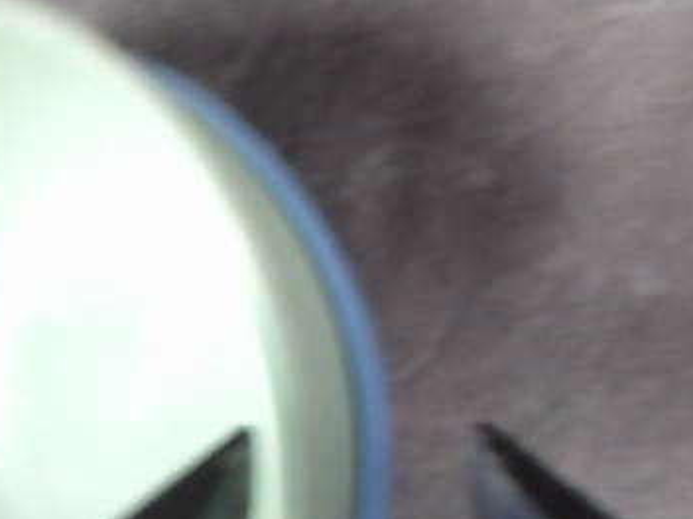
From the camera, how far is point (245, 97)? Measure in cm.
19.5 cm
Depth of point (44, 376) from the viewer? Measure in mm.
198 mm
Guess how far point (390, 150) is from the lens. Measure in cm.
18.7 cm
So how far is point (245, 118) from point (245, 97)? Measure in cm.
0.5 cm
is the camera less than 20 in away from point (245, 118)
Yes
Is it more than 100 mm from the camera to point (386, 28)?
Yes
